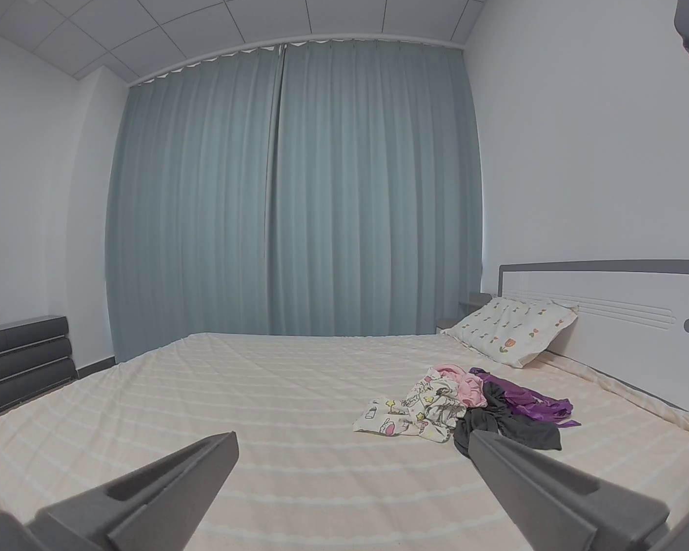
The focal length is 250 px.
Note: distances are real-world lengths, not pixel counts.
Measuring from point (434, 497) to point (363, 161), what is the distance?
1988 mm

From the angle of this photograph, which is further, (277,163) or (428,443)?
(277,163)

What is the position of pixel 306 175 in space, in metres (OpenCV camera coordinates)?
(-0.285, -0.761, 1.875)

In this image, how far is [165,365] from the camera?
902 mm

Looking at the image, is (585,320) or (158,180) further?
(158,180)

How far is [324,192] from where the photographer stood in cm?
186.9

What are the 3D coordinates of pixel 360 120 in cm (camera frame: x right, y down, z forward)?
(11.7, -123.6, 187.4)

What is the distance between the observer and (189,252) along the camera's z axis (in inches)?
74.99

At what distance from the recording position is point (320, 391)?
0.743 metres

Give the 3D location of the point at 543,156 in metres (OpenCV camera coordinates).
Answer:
(1.045, -0.672, 1.083)

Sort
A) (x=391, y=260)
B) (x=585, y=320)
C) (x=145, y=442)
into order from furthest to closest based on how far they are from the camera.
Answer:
(x=391, y=260) → (x=585, y=320) → (x=145, y=442)

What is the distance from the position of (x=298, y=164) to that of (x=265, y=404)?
1.733m

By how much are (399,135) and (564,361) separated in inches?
72.88

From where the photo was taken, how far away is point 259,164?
1883 mm

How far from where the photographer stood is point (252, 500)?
30.3 cm

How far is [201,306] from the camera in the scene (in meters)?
1.901

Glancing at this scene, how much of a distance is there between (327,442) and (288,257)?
1520 millimetres

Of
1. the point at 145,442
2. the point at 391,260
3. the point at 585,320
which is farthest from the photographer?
the point at 391,260

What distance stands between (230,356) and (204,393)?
40.1 centimetres

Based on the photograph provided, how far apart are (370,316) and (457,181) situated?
1.263m

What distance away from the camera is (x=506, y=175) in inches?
57.68

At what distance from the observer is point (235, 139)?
189.1 centimetres

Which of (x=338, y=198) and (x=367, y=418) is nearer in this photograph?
(x=367, y=418)
